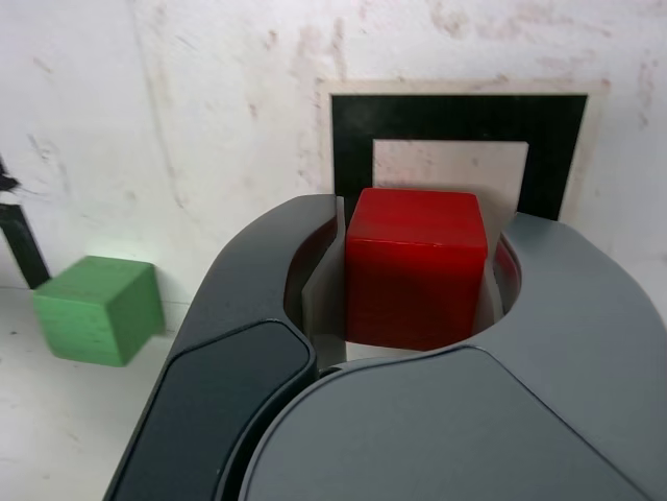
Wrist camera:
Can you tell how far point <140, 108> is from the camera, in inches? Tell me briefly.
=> The z-distance from the camera to point <140, 108> is 7 in.
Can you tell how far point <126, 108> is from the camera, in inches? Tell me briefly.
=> The z-distance from the camera to point <126, 108> is 7 in.
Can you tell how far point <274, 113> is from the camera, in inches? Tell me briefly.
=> The z-distance from the camera to point <274, 113> is 7 in.
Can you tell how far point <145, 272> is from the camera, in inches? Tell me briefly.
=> The z-distance from the camera to point <145, 272> is 8 in.
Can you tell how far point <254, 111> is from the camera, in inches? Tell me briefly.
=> The z-distance from the camera to point <254, 111> is 7 in.
